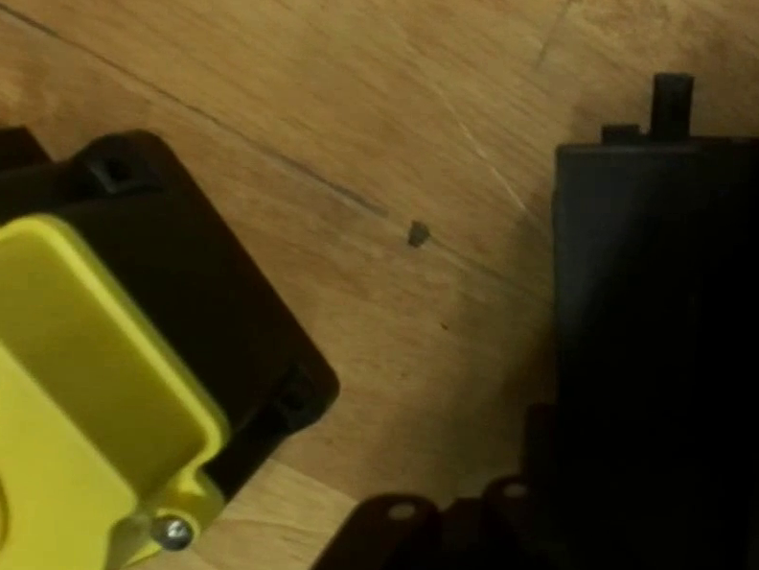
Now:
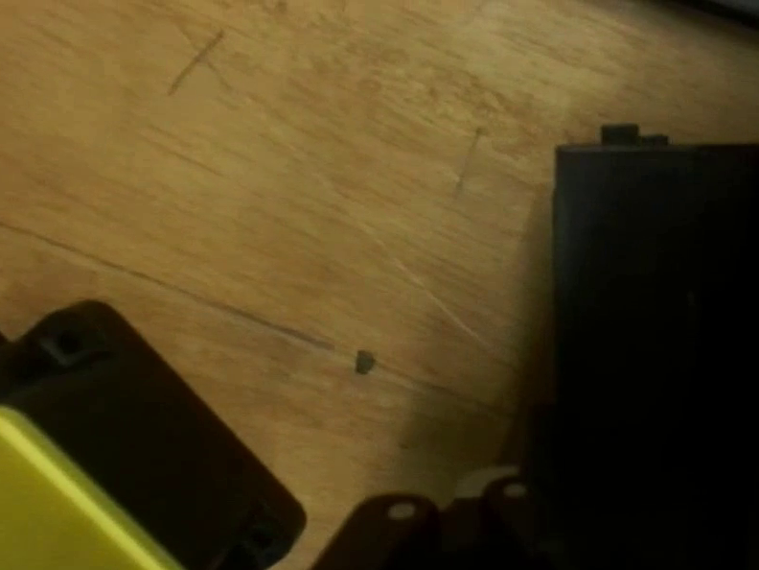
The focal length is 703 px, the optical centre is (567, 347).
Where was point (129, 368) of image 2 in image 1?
[177, 205]
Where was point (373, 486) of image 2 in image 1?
[408, 366]
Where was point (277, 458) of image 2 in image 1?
[315, 322]
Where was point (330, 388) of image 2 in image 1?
[378, 256]
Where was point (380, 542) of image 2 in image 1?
on the gripper
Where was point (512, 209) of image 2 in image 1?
[593, 88]
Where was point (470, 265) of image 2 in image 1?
[540, 143]
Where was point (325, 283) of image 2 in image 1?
[387, 144]
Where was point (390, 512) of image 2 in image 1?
on the gripper
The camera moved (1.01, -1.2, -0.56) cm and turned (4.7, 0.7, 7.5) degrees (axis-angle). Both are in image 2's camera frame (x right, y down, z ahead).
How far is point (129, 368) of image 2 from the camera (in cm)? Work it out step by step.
Match in image 1: (177, 205)
Lens distortion: small
Without the rotation = (177, 205) rotated by (-4.7, -0.7, -7.5) degrees = (158, 315)
Disparity in y = 315 - 368 = -53 px
Pixels from centre = 315 - 347 = -32 px
Depth = (focal length * move down - pixels from centre * move ahead) / disparity = (703 * (-1.2) - (-32) * (-0.56)) / (-53) = (-843.6 - 17.92) / (-53) = -861.52 / (-53) = 16.3 cm
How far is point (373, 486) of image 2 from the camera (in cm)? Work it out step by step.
Match in image 1: (408, 366)
Lens distortion: small
Without the rotation = (408, 366) rotated by (-4.7, -0.7, -7.5) degrees = (406, 445)
Disparity in y = 445 - 486 = -41 px
Pixels from centre = 445 - 347 = 98 px
Depth = (focal length * move down - pixels from centre * move ahead) / disparity = (703 * (-1.2) - 98 * (-0.56)) / (-41) = (-843.6 - (-54.88)) / (-41) = -788.72 / (-41) = 19.2 cm
